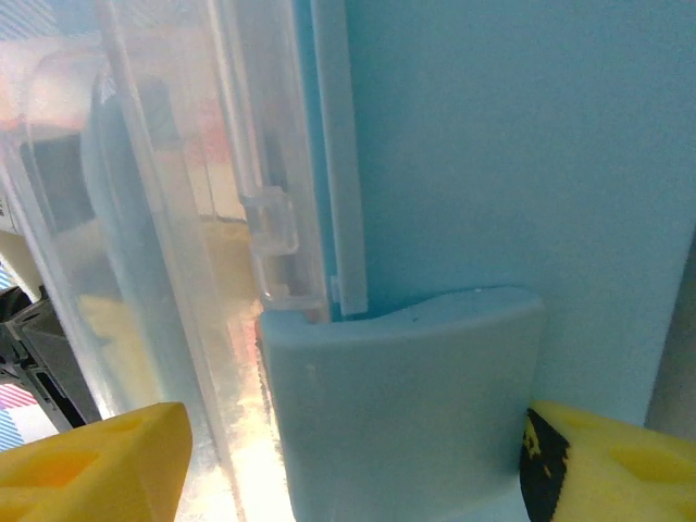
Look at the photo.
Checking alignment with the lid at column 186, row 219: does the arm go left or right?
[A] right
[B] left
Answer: [B] left
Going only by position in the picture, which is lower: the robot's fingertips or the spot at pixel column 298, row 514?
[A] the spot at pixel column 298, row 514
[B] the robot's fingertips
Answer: [A] the spot at pixel column 298, row 514
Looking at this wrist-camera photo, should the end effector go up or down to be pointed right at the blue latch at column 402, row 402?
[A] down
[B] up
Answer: [B] up
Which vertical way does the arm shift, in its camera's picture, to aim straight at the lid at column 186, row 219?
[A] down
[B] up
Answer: [B] up
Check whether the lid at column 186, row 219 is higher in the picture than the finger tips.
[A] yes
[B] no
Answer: [A] yes
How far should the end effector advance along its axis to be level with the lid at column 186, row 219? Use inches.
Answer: 0.6 inches.
